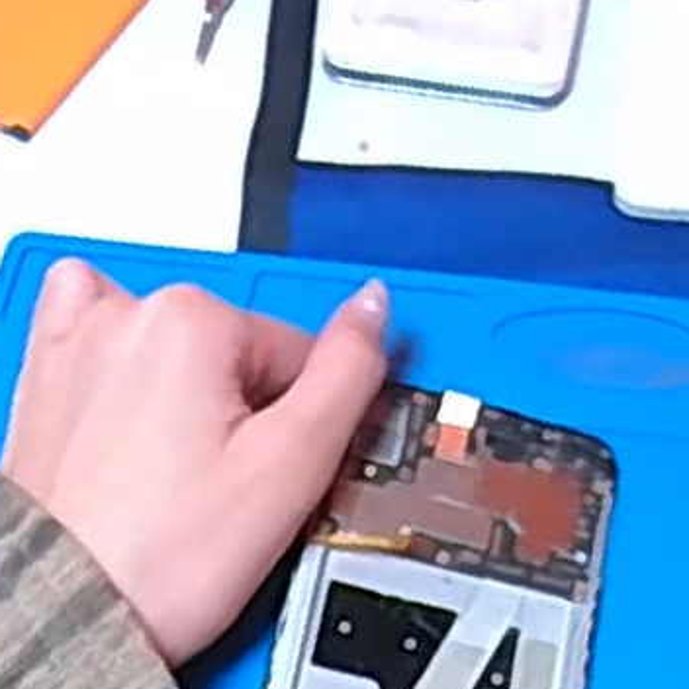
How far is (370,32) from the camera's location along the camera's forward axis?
448mm

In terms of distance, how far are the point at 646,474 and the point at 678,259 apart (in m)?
0.071

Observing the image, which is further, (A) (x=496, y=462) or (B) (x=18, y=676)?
(A) (x=496, y=462)

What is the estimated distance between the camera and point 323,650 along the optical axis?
33.8 cm

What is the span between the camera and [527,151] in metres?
0.431

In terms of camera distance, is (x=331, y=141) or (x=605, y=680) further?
(x=331, y=141)

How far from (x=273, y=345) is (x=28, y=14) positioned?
17.6 cm

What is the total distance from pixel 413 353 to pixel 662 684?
0.355 feet

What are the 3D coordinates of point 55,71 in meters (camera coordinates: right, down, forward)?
(-0.084, -0.079, 0.461)

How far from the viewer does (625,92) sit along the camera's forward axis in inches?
17.09

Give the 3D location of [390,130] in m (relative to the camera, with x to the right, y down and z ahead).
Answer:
(0.013, -0.060, 0.439)

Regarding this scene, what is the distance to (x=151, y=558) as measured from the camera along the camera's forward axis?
32.2 cm

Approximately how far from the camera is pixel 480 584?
35.1 centimetres

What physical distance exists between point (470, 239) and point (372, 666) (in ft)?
0.442

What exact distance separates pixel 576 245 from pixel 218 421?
13.5 cm

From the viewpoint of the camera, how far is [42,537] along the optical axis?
32.2 centimetres

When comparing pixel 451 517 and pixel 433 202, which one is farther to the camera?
pixel 433 202

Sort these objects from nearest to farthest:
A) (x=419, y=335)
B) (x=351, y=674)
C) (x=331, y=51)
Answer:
(x=351, y=674)
(x=419, y=335)
(x=331, y=51)

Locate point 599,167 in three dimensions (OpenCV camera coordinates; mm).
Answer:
(71, -49, 425)

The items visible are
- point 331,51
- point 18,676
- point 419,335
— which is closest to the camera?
point 18,676

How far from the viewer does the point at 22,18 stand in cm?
47.1

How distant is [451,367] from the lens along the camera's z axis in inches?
15.54
